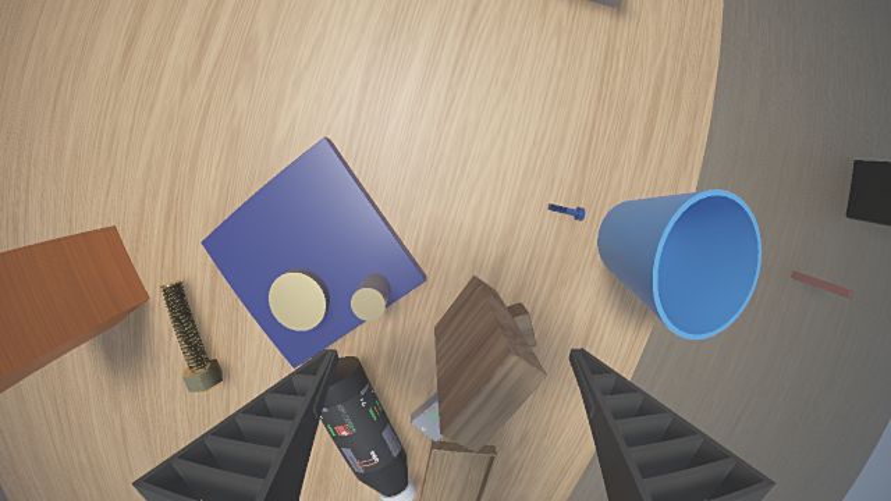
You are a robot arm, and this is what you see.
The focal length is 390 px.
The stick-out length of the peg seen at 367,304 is 3.4 centimetres.
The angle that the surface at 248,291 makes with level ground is 0°.
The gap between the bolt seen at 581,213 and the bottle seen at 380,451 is 16.7 centimetres.
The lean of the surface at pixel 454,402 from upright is 0°.
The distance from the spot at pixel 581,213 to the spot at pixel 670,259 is 8.0 centimetres.
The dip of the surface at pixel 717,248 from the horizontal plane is 82°.
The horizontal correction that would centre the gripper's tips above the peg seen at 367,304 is 4.5 centimetres.
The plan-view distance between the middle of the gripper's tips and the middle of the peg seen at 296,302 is 9.7 centimetres.
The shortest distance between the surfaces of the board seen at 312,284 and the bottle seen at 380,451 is 0.9 centimetres.
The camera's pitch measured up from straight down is 11°.
